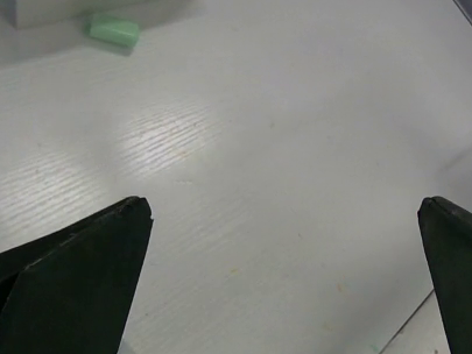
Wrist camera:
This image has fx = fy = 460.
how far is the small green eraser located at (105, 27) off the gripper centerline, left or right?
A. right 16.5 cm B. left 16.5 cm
B. left 16.5 cm
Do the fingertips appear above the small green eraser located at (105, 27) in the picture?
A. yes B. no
B. no
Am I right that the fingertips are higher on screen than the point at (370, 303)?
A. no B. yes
B. yes
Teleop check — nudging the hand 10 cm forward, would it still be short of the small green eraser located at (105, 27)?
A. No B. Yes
B. Yes
